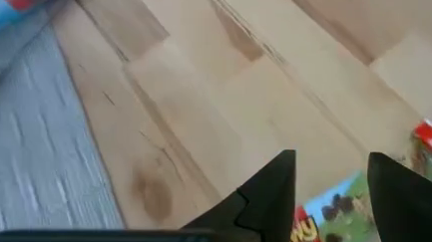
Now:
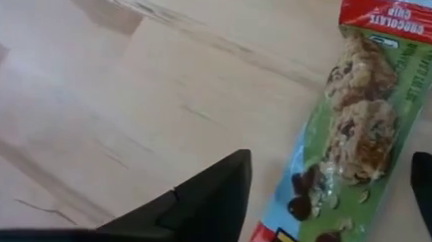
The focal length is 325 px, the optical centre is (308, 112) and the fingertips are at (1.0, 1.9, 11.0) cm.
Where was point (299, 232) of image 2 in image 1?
[321, 225]
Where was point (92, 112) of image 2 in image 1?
[207, 98]
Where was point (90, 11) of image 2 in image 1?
[231, 35]
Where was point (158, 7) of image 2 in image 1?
[276, 52]
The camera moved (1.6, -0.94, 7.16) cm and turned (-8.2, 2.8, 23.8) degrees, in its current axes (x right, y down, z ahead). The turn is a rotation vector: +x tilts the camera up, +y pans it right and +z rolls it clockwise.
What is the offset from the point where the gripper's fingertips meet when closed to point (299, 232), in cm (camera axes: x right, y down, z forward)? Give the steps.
Same point in image 1: (321, 225)
Lens distortion: small
Without the rotation = (321, 225) rotated by (8.2, -2.8, -23.8) degrees = (339, 165)
Parallax in y = 165 − 232 = -67 px
Pixels from centre = 165 − 112 = 53 px
Depth = (focal length × move down − pixels from centre × move ahead) / parallax = (325 × (-0.94) − 53 × 7.16) / (-67) = (-305.5 − 379.48) / (-67) = -684.98 / (-67) = 10.2 cm
Right of the camera = (x − centre x) × depth / focal length = (299 − 308) × 10.2 / 325 = -0.3 cm
Down from the camera = (y − centre y) × depth / focal length = (232 − 112) × 10.2 / 325 = 3.8 cm
Offset = (right, down, depth) − fingertips = (-0.3, 3.8, 10.2) − (1.0, 1.9, 11.0) = (-1.3, 1.9, -0.8) cm
Would the fingertips close on that exact spot? maybe
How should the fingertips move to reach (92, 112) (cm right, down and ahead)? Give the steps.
Same point in image 1: (207, 98)
Lens distortion: small
Without the rotation = (207, 98) rotated by (8.2, -2.8, -23.8) degrees = (182, 98)
Parallax in x = 182 − 92 = 90 px
Pixels from centre = 182 − 308 = -126 px
Depth = (focal length × move right − pixels from centre × move ahead) / parallax = (325 × 1.6 − (-126) × 7.16) / 90 = (520 − (-902.16)) / 90 = 1422.16 / 90 = 15.8 cm
Right of the camera ≈ -10.7 cm
Down from the camera ≈ 0.0 cm
Offset = (right, down, depth) − fingertips = (-10.7, 0.0, 15.8) − (1.0, 1.9, 11.0) = (-11.7, -1.9, 4.8) cm
Would the fingertips close on that exact spot? no
